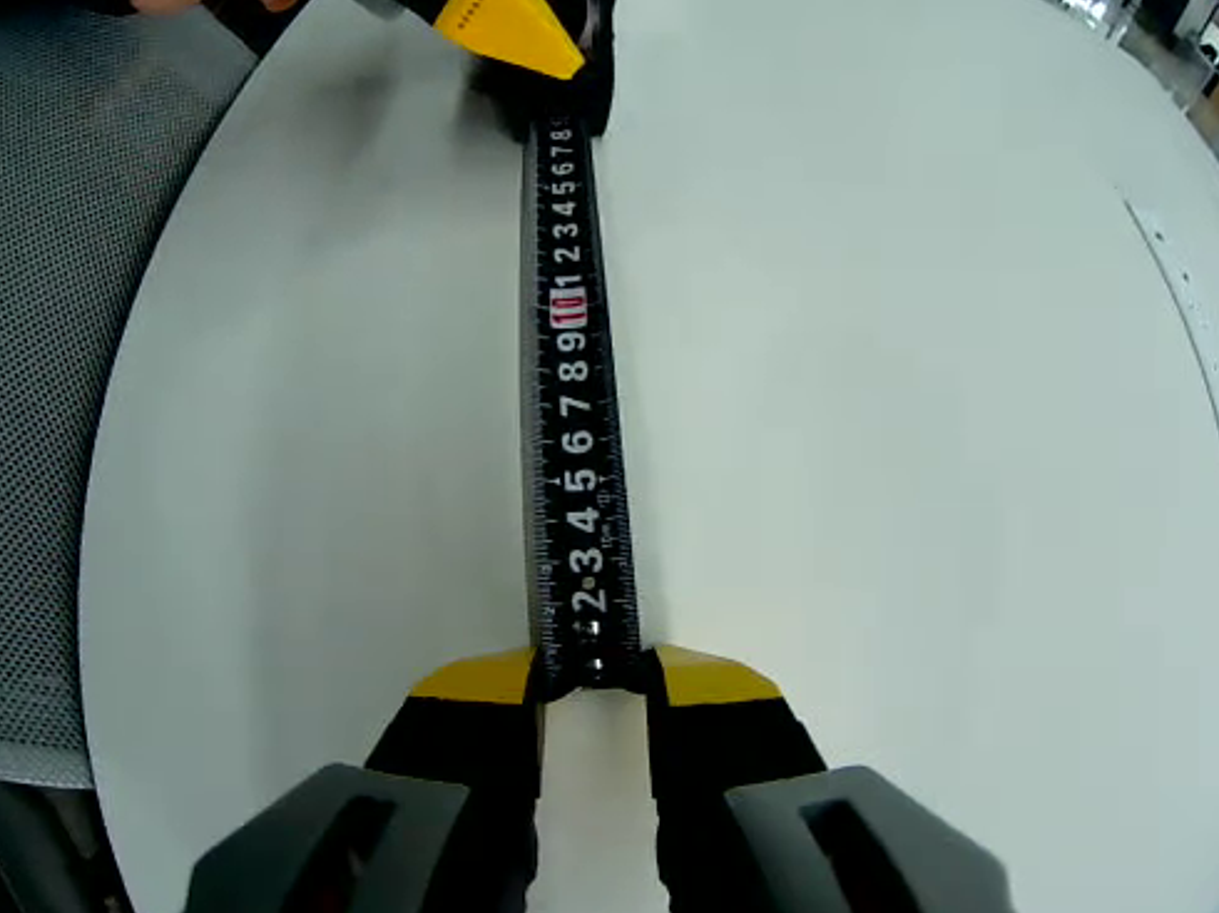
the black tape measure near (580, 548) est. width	0.022 metres
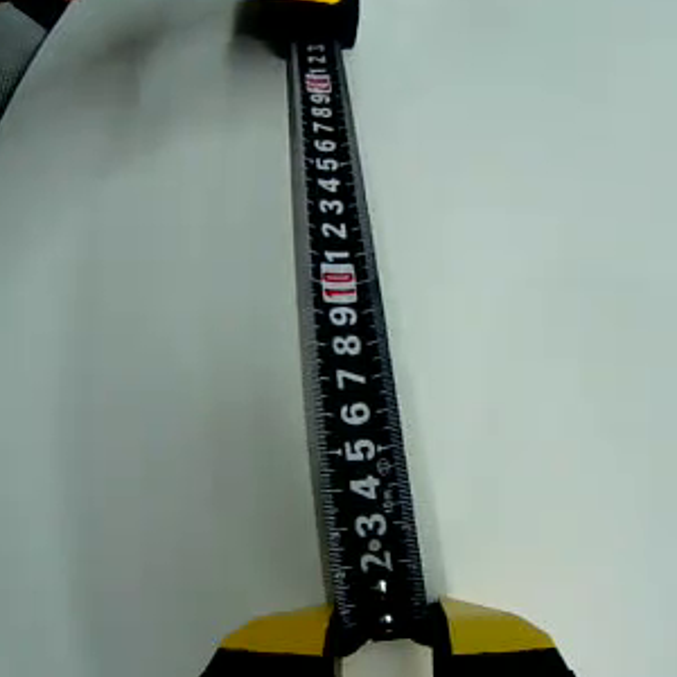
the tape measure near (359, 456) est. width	0.022 metres
